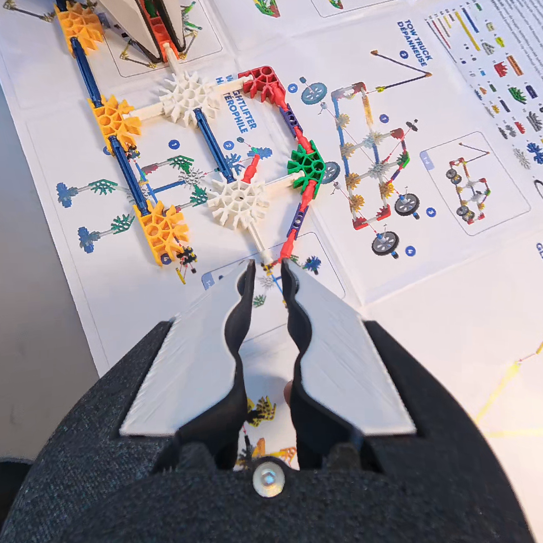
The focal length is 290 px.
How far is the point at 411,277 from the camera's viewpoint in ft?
0.579

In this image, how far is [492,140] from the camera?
209mm

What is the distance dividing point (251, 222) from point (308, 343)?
10.0 cm

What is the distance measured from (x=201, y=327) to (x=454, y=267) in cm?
16.4

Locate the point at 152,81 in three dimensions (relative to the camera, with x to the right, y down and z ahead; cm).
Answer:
(-7.7, -12.2, 19.8)

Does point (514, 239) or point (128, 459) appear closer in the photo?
point (128, 459)

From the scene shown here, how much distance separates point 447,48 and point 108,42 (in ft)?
0.788

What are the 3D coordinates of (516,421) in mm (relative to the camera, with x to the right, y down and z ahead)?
(138, 85, 156)

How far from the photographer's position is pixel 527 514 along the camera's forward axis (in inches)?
5.60

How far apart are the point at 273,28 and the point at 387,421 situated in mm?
257

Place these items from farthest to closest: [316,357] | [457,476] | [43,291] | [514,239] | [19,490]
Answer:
[514,239]
[43,291]
[19,490]
[316,357]
[457,476]

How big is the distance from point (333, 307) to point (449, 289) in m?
0.115

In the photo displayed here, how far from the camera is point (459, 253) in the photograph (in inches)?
7.21

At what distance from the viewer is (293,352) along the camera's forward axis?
0.520 ft

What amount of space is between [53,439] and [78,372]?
103 millimetres

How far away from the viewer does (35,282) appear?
0.156 metres

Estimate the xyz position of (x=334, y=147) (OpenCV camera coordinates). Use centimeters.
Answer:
(4.2, -8.0, 19.7)

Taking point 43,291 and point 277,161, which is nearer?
point 43,291

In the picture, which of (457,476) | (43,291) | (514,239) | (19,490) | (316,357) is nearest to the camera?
(457,476)

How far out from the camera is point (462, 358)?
0.539 feet

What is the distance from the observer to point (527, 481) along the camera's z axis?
147 millimetres

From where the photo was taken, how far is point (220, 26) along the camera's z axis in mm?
215

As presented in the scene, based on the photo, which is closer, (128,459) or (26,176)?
(128,459)
